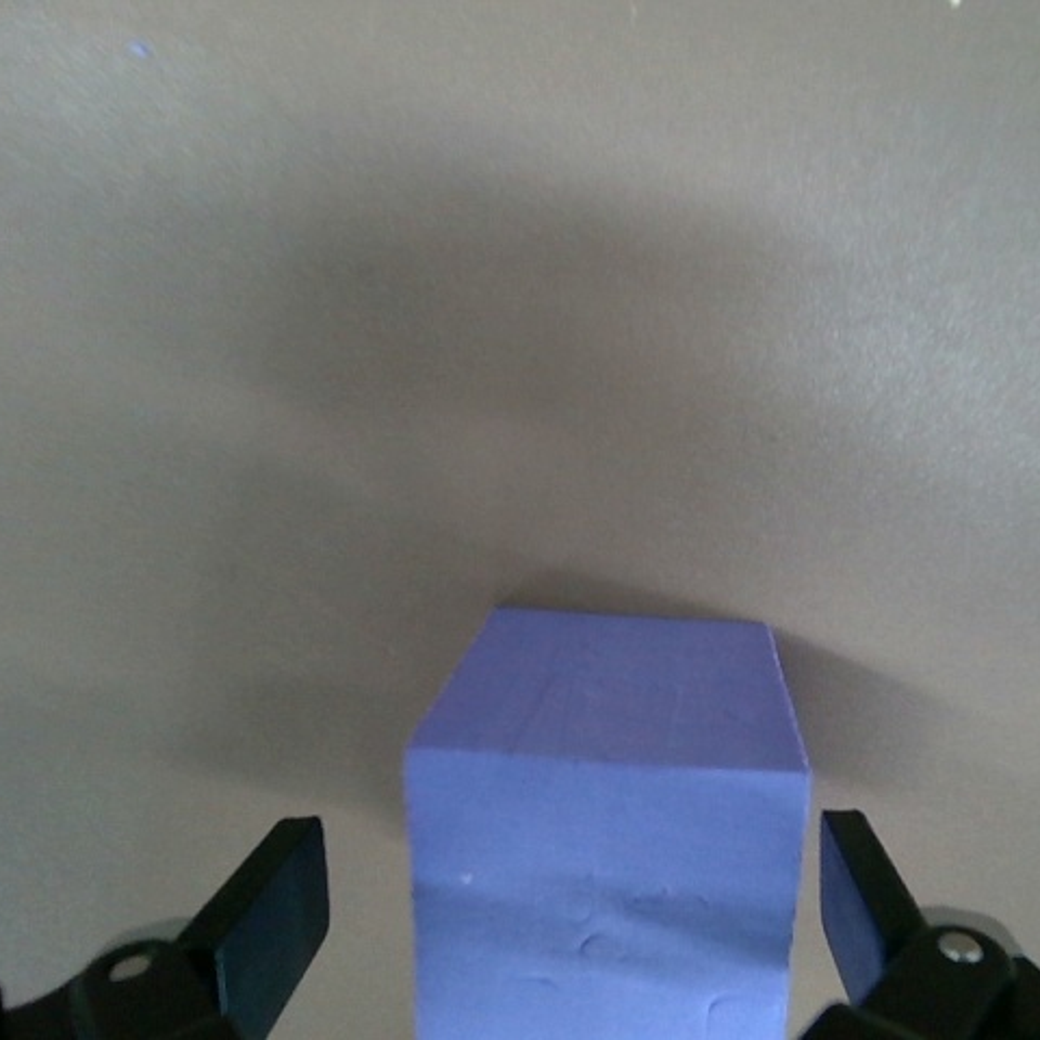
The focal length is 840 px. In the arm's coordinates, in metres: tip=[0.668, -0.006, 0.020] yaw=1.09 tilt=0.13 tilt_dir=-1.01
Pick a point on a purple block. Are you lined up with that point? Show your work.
Purple block: at (607, 768)
Spot straight below the gripper: (574, 828)
Error right in the image ≈ 0.010 m
Error up in the image ≈ 0.030 m
Image right, in the arm's axes = (cos(yaw), sin(yaw)) = (cos(1.09), sin(1.09)) = (0.462, 0.887)
Image up, in the arm's axes = (-sin(yaw), cos(yaw)) = (-0.887, 0.462)
Move = error right · image right + error up · image up = 0.010 · (0.462, 0.887) + 0.030 · (-0.887, 0.462) = (-0.022, 0.023) m
Goal = tip + move = (0.668, -0.006) + (-0.022, 0.023) = (0.646, 0.017) m
Distance to move = √((-0.022)² + 0.023²) = 0.032 m
Lined up (within 0.02 m)? 0.032 ≥ 0.02, so no
